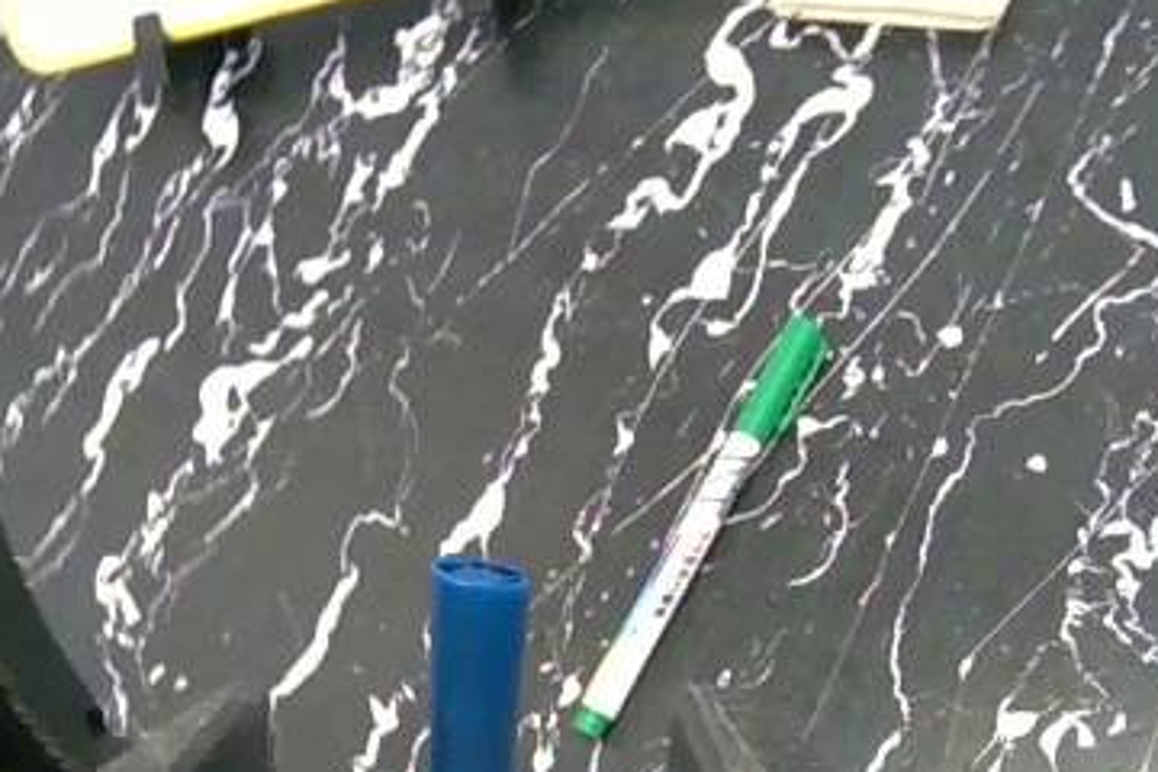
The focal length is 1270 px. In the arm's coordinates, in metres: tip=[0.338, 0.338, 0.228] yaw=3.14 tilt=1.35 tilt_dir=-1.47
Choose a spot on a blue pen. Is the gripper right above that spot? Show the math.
Blue pen: at (480, 596)
Going straight down, the gripper lands at: (479, 718)
Offset right in the image ≈ 0.005 m
Offset up in the image ≈ 0.011 m
Image right, in the arm's axes = (cos(yaw), sin(yaw)) = (cos(3.14), sin(3.14)) = (-1.000, 0.002)
Image up, in the arm's axes = (-sin(yaw), cos(yaw)) = (-0.002, -1.000)
Move = offset right × image right + offset up × image up = 0.005 × (-1.000, 0.002) + 0.011 × (-0.002, -1.000) = (-0.005, -0.011) m
New position = tip + move = (0.338, 0.338) + (-0.005, -0.011) = (0.333, 0.327) m
Distance to move = √((-0.005)² + (-0.011)²) = 0.012 m
Lined up (within 0.02 m)? 0.012 < 0.02, so yes
